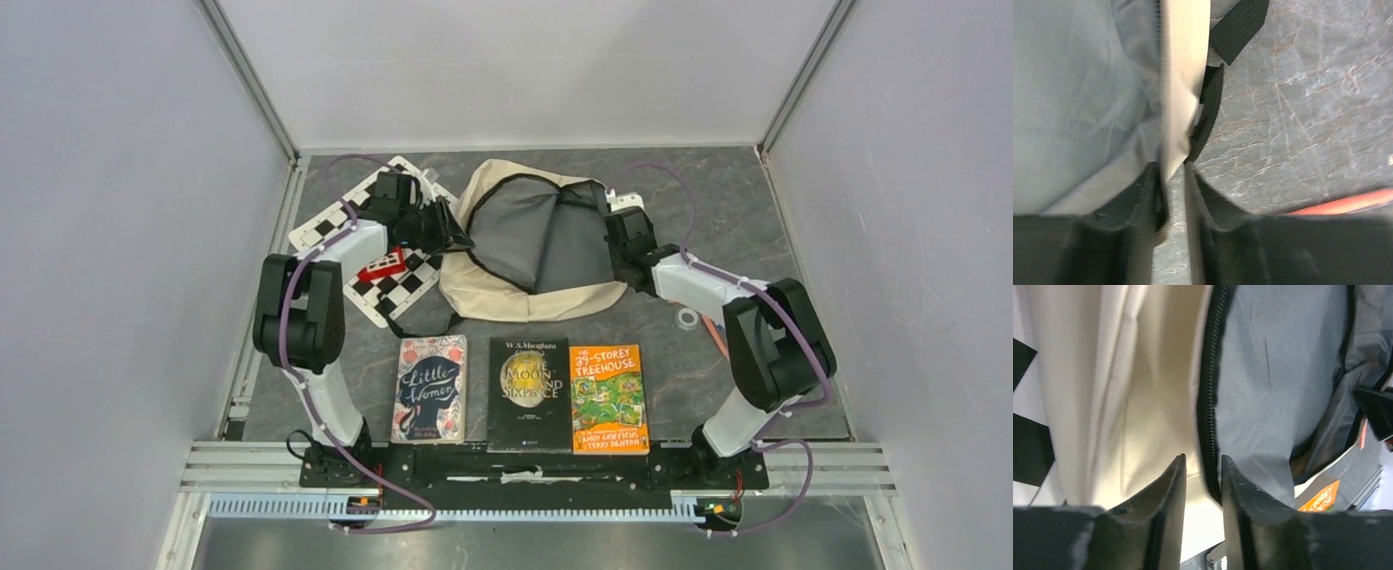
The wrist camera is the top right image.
Question: Which way is the orange pen seen at (x=1347, y=202) from the fingertips, left or right, and how far? Roughly is fine.
Answer: 15 cm right.

Question: How far ahead along the tool axis is the orange pen seen at (x=1347, y=202) from the TCP? Roughly is fine.
Answer: Roughly 2 cm.

